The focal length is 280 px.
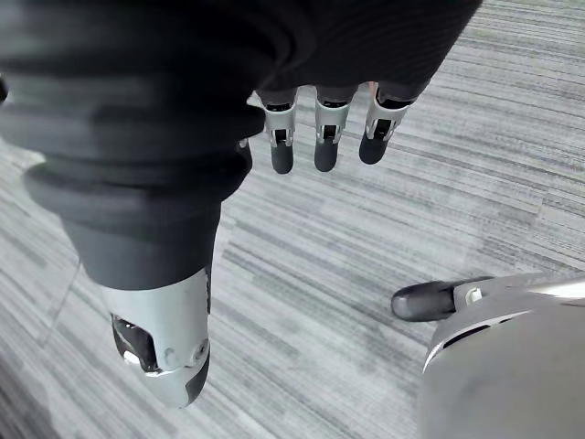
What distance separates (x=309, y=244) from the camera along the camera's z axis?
0.61 m

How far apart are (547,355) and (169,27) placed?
0.20 m

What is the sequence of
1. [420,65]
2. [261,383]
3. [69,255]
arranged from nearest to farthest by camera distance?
[420,65] < [261,383] < [69,255]

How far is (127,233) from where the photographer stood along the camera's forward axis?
5.6cm

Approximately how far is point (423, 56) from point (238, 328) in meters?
0.64

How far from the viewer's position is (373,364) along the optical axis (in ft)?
1.75

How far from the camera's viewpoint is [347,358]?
0.55 meters

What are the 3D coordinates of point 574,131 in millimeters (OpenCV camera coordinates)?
(508, -174, 473)

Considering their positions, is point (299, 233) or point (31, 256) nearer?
point (299, 233)

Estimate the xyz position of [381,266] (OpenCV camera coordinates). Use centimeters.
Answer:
(19.3, 7.3, 55.2)

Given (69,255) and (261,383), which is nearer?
(261,383)

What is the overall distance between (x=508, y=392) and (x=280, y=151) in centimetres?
17.8

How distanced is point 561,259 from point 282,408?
58.2 centimetres

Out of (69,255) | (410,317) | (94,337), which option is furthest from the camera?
(69,255)

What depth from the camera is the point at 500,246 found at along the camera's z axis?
0.49m

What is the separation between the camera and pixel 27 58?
0.04 m

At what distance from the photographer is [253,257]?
65.3cm

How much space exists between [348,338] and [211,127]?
1.877ft

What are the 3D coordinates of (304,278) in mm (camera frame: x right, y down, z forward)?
(43, 105, 602)

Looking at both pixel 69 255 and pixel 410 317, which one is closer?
pixel 410 317

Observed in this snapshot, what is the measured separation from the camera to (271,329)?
61.1 cm

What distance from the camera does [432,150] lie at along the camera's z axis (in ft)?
1.80

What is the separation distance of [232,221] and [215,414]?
17.42 inches
